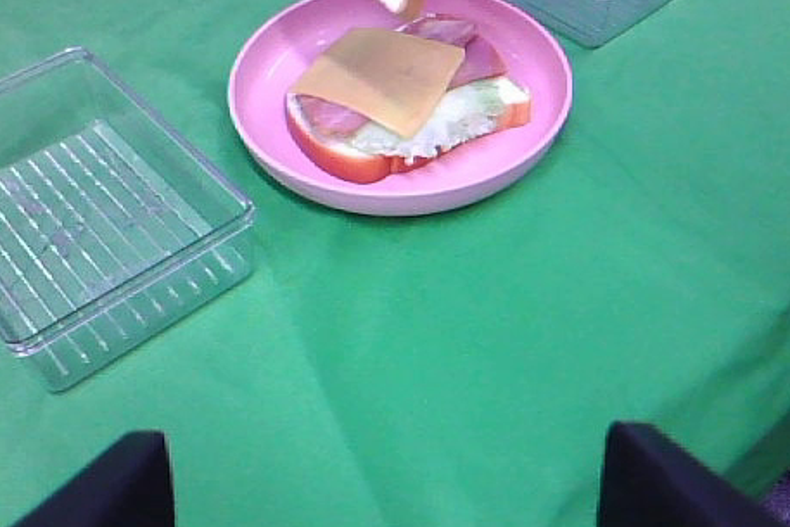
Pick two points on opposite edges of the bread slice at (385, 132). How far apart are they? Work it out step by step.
Physical size ≈ 14.2 cm
Opposite edges: (295, 141), (527, 120)
Size in pixels = √((527 − 295)² + (141 − 120)²) = 233 px
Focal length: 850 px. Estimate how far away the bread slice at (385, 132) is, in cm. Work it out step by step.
Distance = focal length × physical size / size in pixels = 850 × 14.2 / 233 = 51.8 cm
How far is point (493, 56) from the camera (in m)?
0.538
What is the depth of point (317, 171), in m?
0.507
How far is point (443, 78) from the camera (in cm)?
51.9
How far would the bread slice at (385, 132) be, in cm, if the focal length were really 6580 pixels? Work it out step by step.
Distance = focal length × physical size / size in pixels = 6580 × 14.2 / 233 = 401.0 cm
